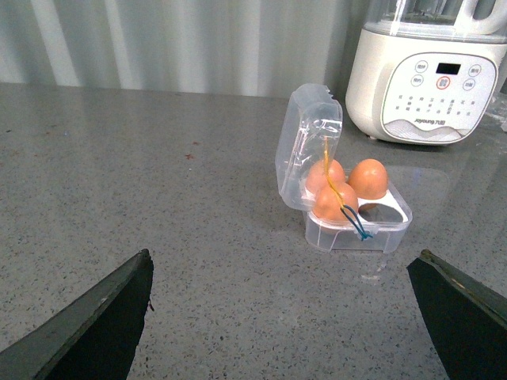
From the hand's current position, the egg at <315, 180> is to the right.
The fingertips would draw even with the egg at <315, 180> after a forward move of 179 millimeters.
